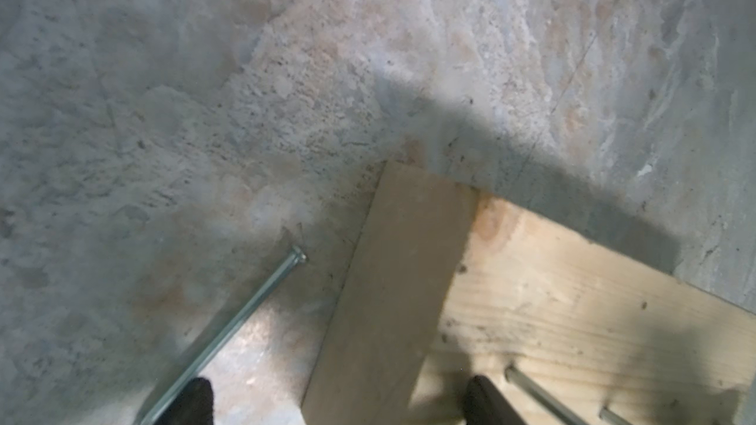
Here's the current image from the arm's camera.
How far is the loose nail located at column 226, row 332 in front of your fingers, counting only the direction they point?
13 millimetres.
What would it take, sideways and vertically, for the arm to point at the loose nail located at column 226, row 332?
Left: 29 millimetres, up: 4 millimetres.
